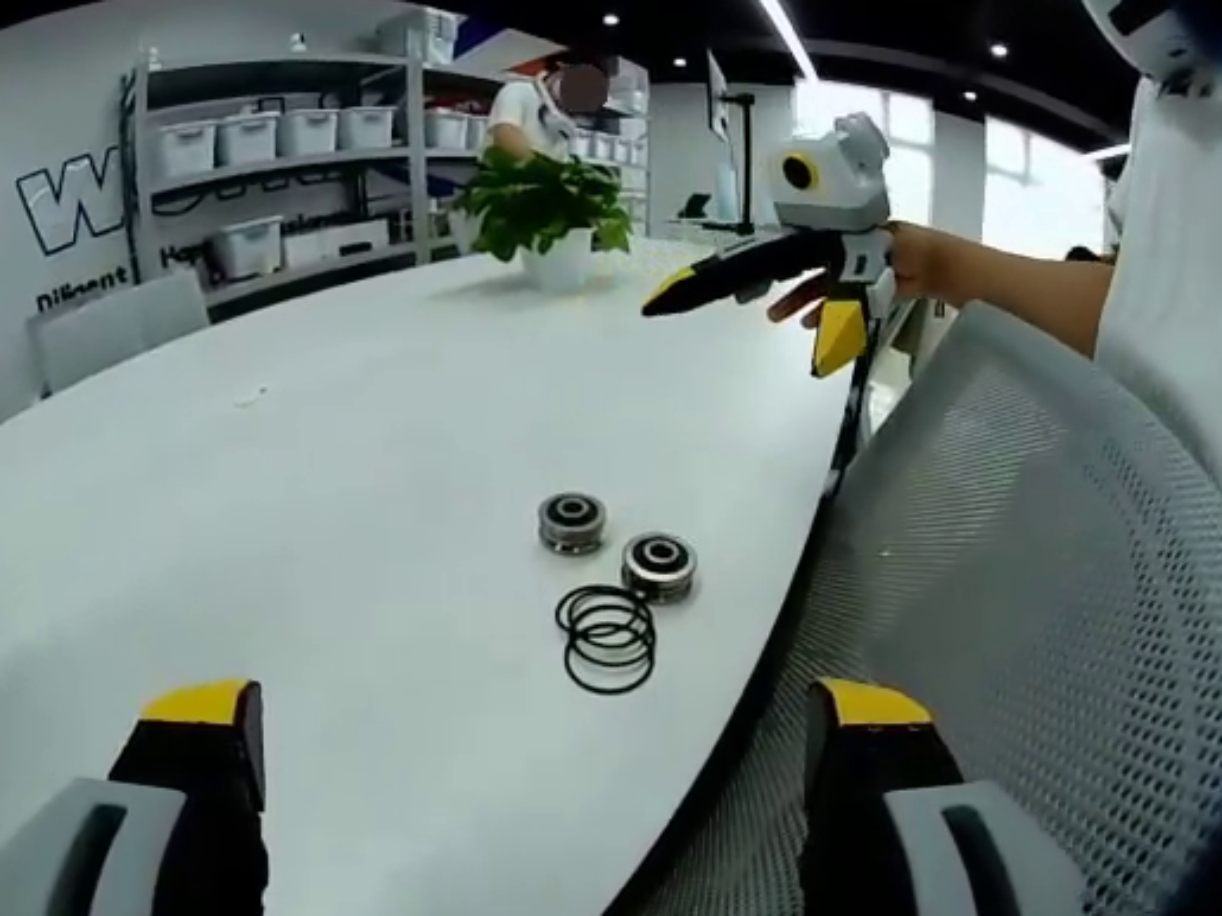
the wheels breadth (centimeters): 3.8
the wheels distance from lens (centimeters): 29.8
